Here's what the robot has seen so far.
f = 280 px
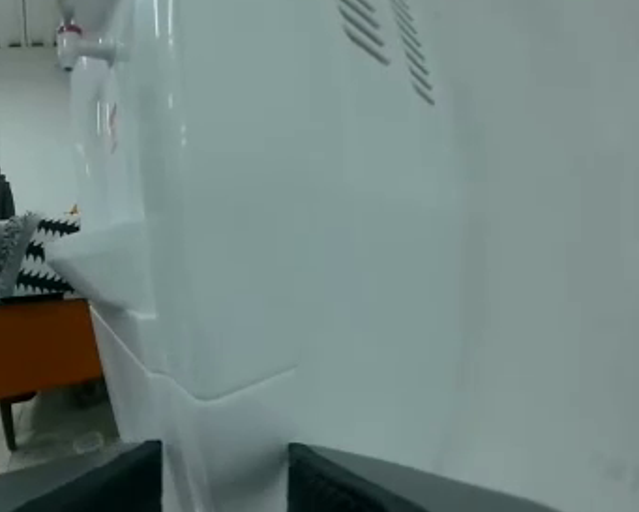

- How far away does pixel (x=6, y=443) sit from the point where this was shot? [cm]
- Maybe 31.1 cm.
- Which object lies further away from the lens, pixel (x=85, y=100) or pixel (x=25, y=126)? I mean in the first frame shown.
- Looks like pixel (x=25, y=126).
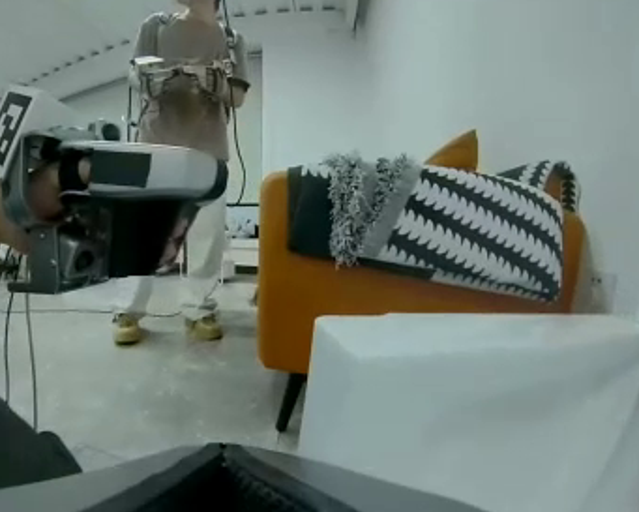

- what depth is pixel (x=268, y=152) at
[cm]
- Around 279.2 cm.
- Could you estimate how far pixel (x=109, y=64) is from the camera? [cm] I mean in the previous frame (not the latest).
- It's roughly 20.6 cm from the lens.
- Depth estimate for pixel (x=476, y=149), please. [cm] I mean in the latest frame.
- The depth is 67.6 cm.
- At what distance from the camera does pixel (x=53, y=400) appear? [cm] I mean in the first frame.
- The camera is 54.7 cm from pixel (x=53, y=400).
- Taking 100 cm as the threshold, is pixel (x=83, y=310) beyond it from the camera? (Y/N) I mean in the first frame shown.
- N
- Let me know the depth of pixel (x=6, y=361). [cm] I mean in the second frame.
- 53.0 cm from the camera.
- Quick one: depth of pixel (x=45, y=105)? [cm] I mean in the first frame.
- 187.0 cm from the camera.
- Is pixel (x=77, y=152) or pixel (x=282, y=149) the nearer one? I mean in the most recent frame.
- Pixel (x=77, y=152) is nearer.
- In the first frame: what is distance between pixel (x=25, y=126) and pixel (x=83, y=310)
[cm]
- Approximately 292.1 cm.
